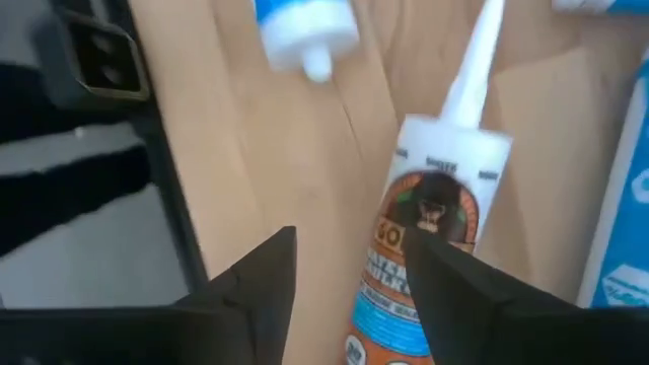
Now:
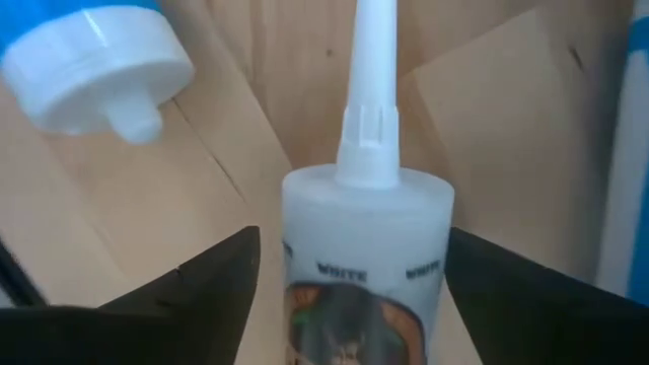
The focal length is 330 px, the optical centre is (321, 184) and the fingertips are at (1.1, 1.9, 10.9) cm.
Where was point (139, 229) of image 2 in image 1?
[272, 152]
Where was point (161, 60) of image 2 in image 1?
[349, 31]
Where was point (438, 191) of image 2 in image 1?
[503, 135]
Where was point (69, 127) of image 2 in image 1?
[282, 63]
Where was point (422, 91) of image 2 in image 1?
[499, 90]
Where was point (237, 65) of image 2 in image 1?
[379, 53]
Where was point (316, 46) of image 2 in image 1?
[434, 47]
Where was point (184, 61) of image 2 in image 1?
[355, 35]
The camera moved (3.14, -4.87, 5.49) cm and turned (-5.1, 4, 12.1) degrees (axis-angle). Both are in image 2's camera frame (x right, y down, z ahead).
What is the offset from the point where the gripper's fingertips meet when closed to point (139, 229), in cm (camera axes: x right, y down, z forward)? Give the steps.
Same point in image 1: (272, 152)
Lens distortion: small
Corrected for the turn = (272, 152) rotated by (5.1, -4, -12.1) degrees = (239, 135)
Disparity in x = 239 − 139 = 100 px
Pixels from centre = 239 − 321 = -82 px
Depth = (focal length × move right − pixels from centre × move ahead) ÷ disparity = (330 × 3.14 − (-82) × 5.49) ÷ 100 = (1036.2 − (-450.18)) ÷ 100 = 1486.38 ÷ 100 = 14.9 cm
Right of the camera = (x − centre x) × depth ÷ focal length = (139 − 321) × 14.9 ÷ 330 = -8.2 cm
Down from the camera = (y − centre y) × depth ÷ focal length = (229 − 184) × 14.9 ÷ 330 = 2.0 cm
Offset = (right, down, depth) − fingertips = (-8.2, 2.0, 14.9) − (1.1, 1.9, 10.9) = (-9.3, 0.1, 4.0) cm
Is that point where the fingertips would close? no
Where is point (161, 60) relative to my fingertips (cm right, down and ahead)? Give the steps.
Same point in image 1: (349, 31)
Lens distortion: small
Corrected for the turn = (349, 31) rotated by (5.1, -4, -12.1) degrees = (289, -6)
Disparity in x = 289 − 161 = 128 px
Pixels from centre = 289 − 321 = -32 px
Depth = (focal length × move right − pixels from centre × move ahead) ÷ disparity = (330 × 3.14 − (-32) × 5.49) ÷ 128 = (1036.2 − (-175.68)) ÷ 128 = 1211.88 ÷ 128 = 9.5 cm
Right of the camera = (x − centre x) × depth ÷ focal length = (161 − 321) × 9.5 ÷ 330 = -4.6 cm
Down from the camera = (y − centre y) × depth ÷ focal length = (60 − 184) × 9.5 ÷ 330 = -3.6 cm
Offset = (right, down, depth) − fingertips = (-4.6, -3.6, 9.5) − (1.1, 1.9, 10.9) = (-5.7, -5.5, -1.4) cm
Is that point where the fingertips would close? no
